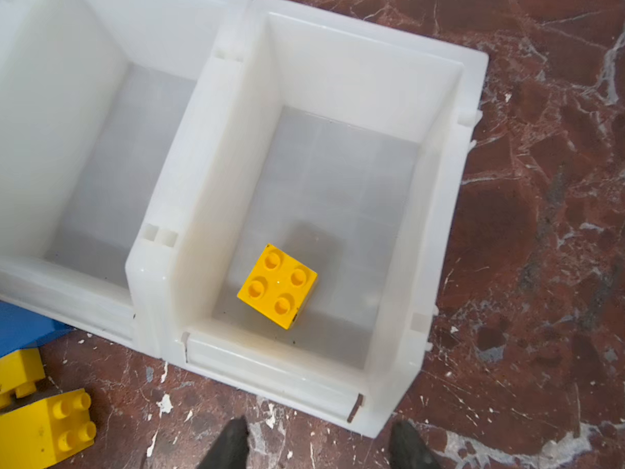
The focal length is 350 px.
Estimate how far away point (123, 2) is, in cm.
20.0
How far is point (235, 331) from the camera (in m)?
0.199
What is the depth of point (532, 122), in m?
0.244
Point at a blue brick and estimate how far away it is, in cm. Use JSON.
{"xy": [19, 330], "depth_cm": 21.3}
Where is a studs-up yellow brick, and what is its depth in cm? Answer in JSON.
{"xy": [277, 287], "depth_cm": 18.4}
